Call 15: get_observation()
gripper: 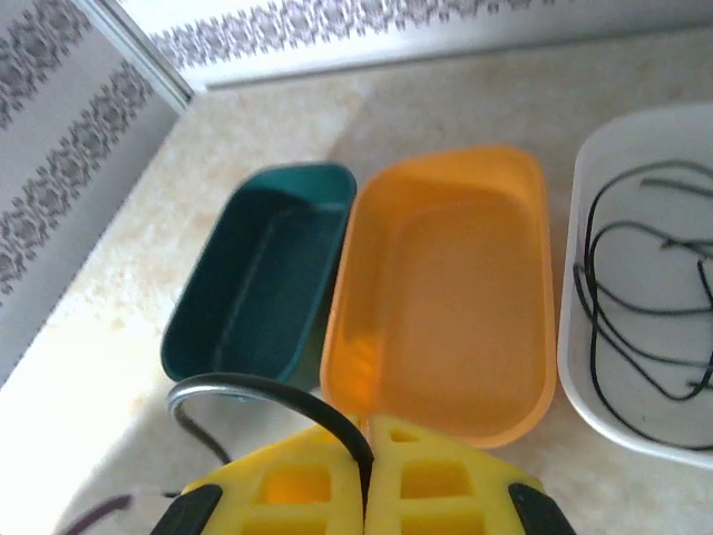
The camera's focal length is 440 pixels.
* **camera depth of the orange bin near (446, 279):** 0.40 m
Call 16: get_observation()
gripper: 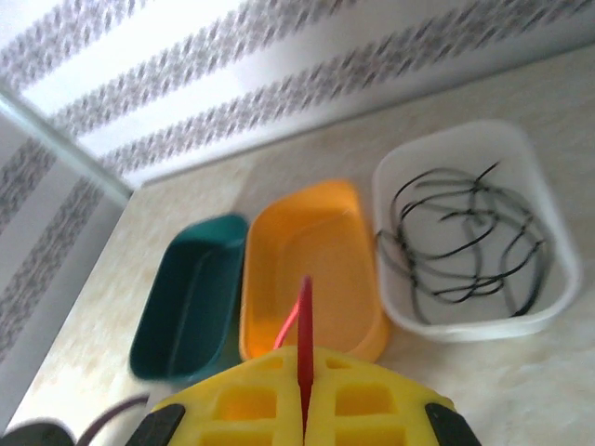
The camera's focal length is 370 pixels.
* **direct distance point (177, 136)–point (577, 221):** 0.72 m
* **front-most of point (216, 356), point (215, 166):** point (216, 356)
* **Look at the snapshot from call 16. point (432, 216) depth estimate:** 0.45 m
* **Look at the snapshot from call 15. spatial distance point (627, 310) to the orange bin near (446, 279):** 0.14 m
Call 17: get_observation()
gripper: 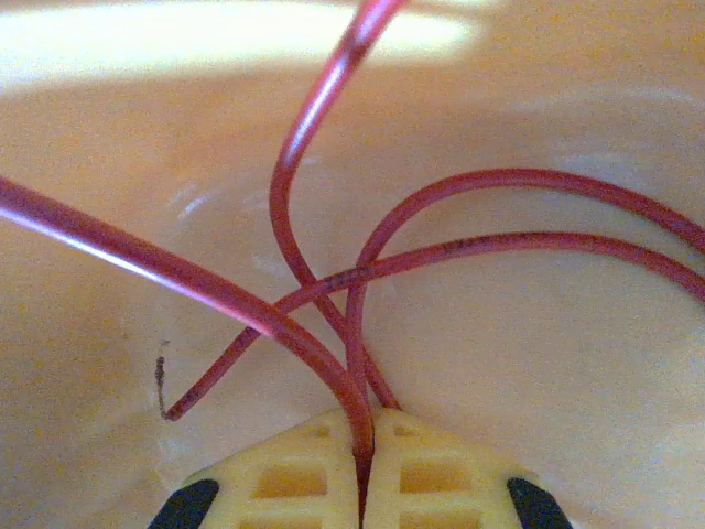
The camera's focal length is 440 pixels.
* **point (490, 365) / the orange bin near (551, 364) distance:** 0.01 m
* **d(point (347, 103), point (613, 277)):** 0.06 m
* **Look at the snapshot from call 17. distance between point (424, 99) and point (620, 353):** 0.06 m
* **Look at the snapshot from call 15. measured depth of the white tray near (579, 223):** 0.31 m
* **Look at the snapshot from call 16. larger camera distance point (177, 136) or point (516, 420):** point (177, 136)
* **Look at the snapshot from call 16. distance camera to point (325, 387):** 0.07 m
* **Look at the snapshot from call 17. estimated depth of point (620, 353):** 0.08 m
